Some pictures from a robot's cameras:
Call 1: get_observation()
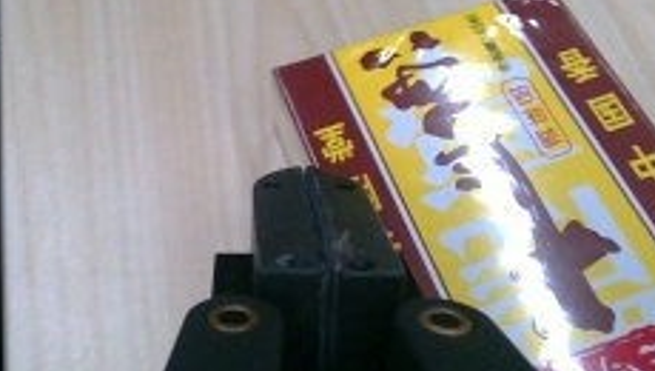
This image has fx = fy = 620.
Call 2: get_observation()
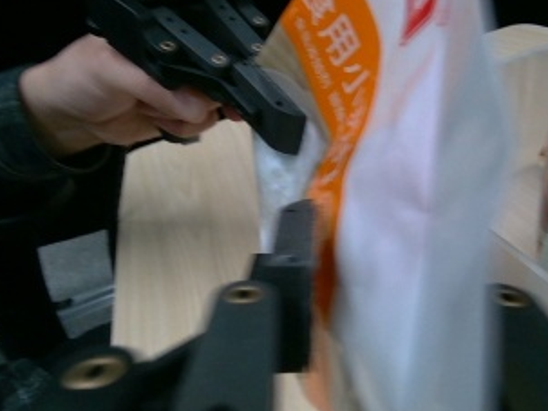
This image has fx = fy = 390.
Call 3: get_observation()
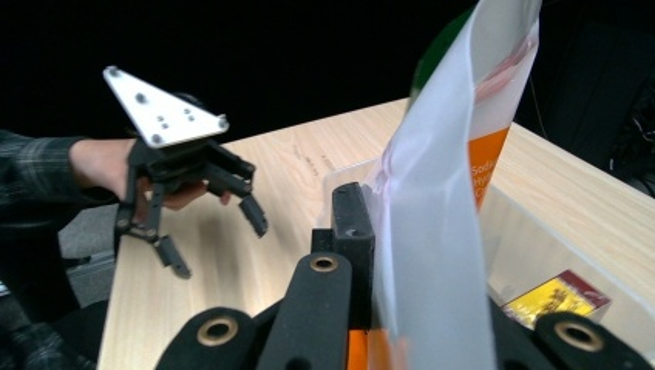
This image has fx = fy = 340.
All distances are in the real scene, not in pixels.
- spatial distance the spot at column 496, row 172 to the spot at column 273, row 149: 0.328 m
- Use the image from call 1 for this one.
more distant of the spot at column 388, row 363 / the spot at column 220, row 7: the spot at column 220, row 7
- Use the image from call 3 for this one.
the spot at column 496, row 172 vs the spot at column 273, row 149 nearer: the spot at column 496, row 172
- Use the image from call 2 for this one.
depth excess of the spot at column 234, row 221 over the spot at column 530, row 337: 0.280 m
